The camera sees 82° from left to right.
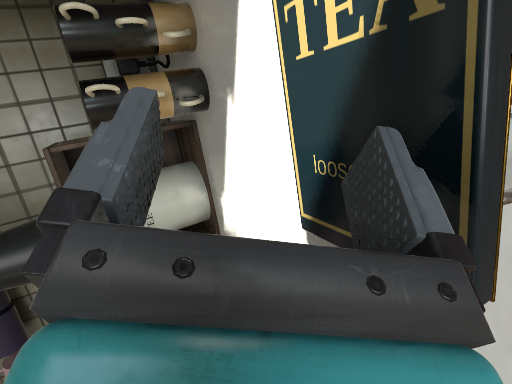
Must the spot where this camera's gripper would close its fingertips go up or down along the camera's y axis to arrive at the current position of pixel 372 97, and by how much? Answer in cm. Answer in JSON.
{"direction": "up", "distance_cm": 2.7}

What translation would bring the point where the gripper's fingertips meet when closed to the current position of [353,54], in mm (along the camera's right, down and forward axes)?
(48, -50, 24)

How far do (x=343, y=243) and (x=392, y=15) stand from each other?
136 millimetres

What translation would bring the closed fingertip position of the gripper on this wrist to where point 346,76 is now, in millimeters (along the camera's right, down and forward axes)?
(46, -42, 32)

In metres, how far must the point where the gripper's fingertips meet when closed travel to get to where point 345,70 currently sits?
0.071

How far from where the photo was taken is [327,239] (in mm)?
221

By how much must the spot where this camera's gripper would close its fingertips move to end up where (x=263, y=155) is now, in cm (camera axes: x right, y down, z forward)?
(0.5, -1.7, 18.4)

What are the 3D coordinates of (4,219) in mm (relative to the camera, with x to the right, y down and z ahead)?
(-479, 52, 564)

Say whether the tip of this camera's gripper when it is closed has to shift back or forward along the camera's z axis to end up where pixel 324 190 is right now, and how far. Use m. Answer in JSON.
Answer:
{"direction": "forward", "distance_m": 0.078}

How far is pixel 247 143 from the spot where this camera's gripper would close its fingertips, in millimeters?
214

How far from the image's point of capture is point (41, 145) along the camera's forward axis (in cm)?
56.7

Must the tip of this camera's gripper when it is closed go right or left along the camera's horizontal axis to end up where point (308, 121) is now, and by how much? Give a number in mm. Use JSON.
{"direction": "right", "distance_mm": 33}

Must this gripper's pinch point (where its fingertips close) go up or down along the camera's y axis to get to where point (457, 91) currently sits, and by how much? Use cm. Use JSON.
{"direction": "up", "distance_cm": 1.8}

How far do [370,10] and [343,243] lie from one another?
0.454ft

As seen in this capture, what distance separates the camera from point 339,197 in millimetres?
196

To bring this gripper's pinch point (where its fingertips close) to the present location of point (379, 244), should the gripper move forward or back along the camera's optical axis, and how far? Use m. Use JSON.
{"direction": "back", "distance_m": 0.022}

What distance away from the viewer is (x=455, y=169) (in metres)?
0.124

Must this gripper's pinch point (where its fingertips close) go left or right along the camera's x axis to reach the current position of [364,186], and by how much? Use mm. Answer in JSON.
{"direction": "right", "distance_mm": 42}

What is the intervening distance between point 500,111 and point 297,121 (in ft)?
0.393

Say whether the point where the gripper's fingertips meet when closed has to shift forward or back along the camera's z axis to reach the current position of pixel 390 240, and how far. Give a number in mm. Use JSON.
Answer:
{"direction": "back", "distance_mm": 28}
